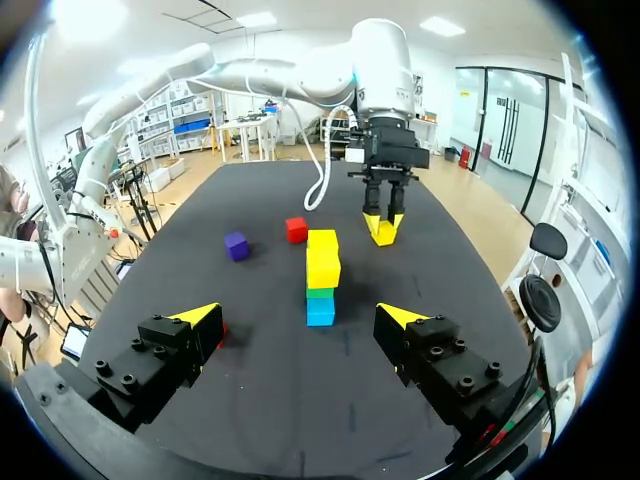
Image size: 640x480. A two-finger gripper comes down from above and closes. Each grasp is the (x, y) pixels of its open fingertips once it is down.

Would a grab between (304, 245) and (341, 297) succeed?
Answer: Yes

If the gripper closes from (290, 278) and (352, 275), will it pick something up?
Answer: Yes

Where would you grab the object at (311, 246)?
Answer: [[297, 268], [345, 268]]

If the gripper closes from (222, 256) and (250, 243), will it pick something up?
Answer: Yes

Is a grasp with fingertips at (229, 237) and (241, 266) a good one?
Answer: Yes

